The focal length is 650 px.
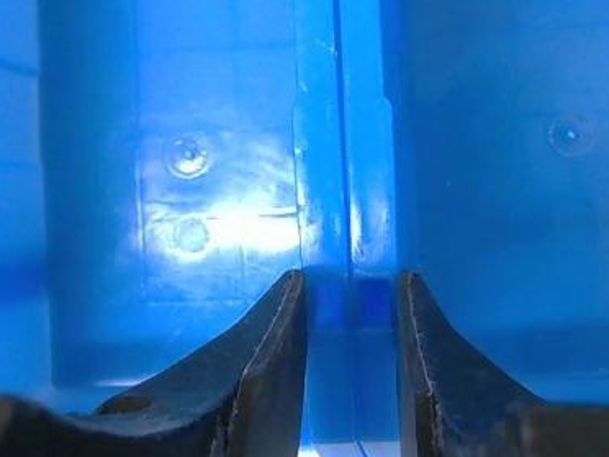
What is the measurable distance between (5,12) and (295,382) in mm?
192

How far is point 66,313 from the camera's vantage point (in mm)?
259

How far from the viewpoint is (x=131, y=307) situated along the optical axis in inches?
10.03

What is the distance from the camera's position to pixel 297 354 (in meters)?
0.124

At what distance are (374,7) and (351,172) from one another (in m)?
0.039

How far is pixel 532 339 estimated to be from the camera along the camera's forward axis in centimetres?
23.0

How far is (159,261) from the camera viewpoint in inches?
9.95

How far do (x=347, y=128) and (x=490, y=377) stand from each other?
0.262 ft

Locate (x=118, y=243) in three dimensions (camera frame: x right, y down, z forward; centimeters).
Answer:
(-7.0, 0.5, 25.5)

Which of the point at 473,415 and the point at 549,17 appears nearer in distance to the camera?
the point at 473,415

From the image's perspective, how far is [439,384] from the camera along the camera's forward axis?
0.082 m

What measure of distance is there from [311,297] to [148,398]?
0.240 ft

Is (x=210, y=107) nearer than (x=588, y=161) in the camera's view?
No

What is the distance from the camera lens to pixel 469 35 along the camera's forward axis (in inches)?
9.16

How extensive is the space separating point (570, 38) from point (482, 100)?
0.040 meters

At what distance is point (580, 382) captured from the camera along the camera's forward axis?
0.739ft

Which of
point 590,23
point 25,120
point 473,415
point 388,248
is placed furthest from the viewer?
point 25,120

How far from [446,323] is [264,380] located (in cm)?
3.4

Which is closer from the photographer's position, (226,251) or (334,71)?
(334,71)

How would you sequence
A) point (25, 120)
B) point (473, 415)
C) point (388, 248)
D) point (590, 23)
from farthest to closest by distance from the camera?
point (25, 120), point (590, 23), point (388, 248), point (473, 415)

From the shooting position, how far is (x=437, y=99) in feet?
0.772

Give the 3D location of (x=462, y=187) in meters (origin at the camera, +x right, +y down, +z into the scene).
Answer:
(0.059, -0.015, 0.234)

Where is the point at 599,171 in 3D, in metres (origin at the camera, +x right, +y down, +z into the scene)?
(0.108, -0.021, 0.225)
